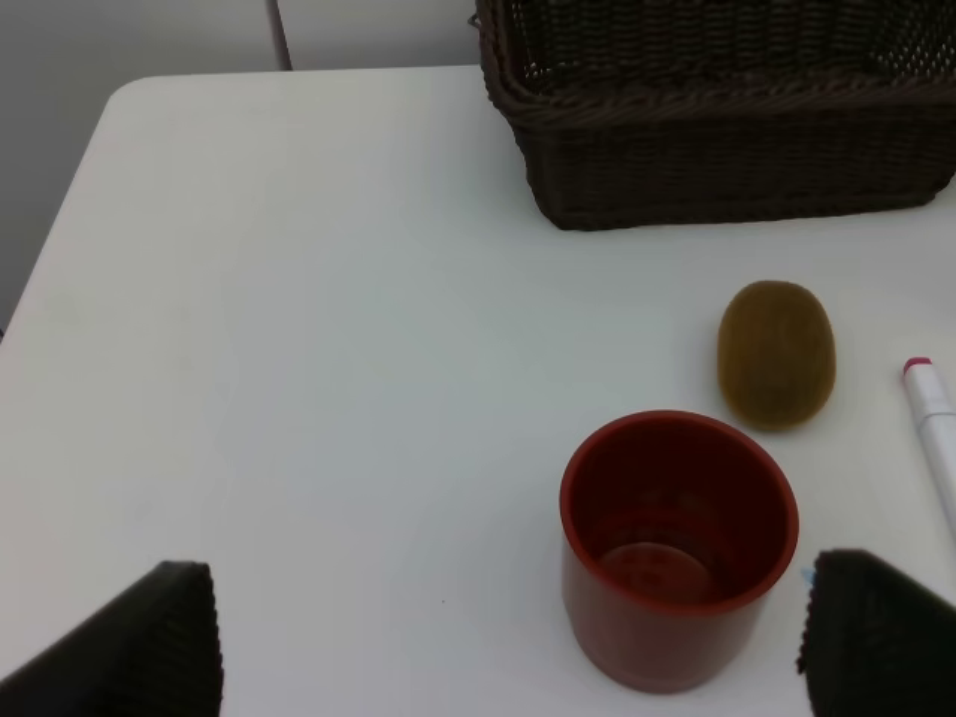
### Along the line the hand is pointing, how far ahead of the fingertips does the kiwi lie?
~303 millimetres

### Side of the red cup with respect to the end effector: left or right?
right

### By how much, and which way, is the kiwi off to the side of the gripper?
right by 139 millimetres

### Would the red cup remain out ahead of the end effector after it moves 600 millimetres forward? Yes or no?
no

